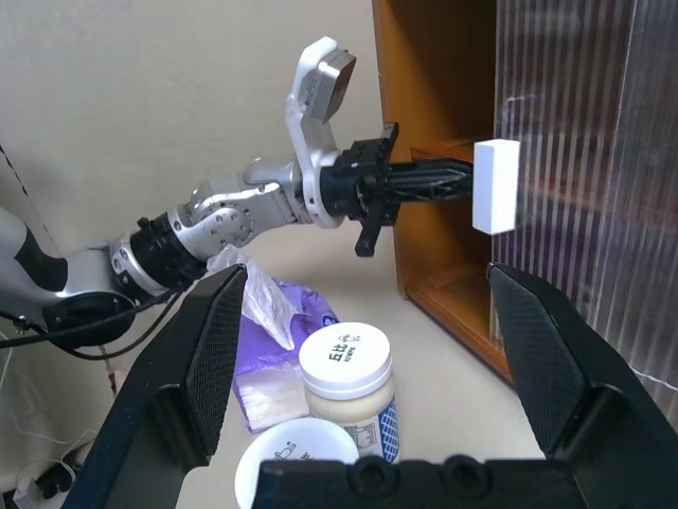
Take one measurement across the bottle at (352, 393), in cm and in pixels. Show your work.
Physical span ≈ 5.4 cm
Edge pixels: (306, 398), (394, 389)
Span in pixels = √((394 − 306)² + (398 − 389)²) = 88 px
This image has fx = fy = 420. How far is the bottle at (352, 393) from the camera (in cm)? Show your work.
Distance = focal length × physical span ÷ span in pixels = 420 × 5.4 ÷ 88 = 25.8 cm
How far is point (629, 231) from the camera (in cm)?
19.8
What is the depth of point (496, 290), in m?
0.104
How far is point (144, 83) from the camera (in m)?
0.675
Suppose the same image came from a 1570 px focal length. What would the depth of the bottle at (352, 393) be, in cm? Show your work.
Distance = focal length × physical span ÷ span in pixels = 1570 × 5.4 ÷ 88 = 96.3 cm
